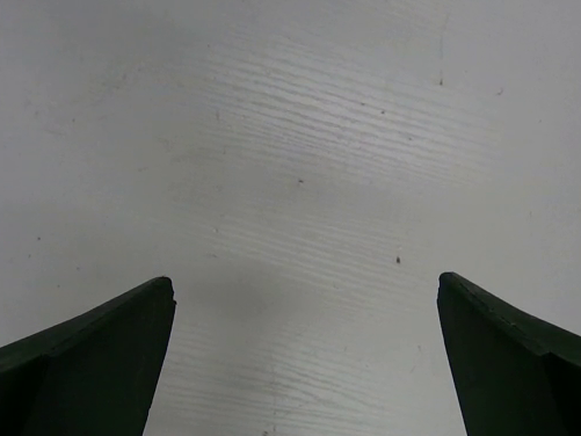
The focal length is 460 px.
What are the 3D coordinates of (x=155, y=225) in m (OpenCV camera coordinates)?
(-0.072, 0.004, 0.251)

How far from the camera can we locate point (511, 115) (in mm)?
266

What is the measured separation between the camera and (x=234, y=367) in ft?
0.85

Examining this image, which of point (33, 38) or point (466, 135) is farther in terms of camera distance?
point (466, 135)

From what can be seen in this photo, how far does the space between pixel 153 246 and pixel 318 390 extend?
0.409ft

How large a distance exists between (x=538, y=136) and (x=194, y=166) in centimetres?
20.4

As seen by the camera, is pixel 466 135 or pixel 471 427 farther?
pixel 466 135

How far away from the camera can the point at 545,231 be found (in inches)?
10.74

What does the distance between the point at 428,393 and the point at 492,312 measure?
0.19m

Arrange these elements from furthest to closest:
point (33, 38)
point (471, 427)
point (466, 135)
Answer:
point (466, 135) → point (33, 38) → point (471, 427)

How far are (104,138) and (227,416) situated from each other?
0.549ft

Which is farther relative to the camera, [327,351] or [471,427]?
[327,351]

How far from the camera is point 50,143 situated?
243mm

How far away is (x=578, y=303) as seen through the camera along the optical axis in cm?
27.8

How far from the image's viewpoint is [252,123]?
0.827 feet

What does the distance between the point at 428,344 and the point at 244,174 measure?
0.488 ft

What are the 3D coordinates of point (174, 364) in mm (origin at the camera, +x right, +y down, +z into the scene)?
(-64, 81, 257)

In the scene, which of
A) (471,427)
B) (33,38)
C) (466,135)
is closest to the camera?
(471,427)

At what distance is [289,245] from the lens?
258mm

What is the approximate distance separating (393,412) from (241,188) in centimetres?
16.1

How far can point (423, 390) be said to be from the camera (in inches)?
10.71

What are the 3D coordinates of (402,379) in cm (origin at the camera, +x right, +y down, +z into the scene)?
(6.8, 9.7, 27.0)

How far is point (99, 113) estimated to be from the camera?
24.5 cm
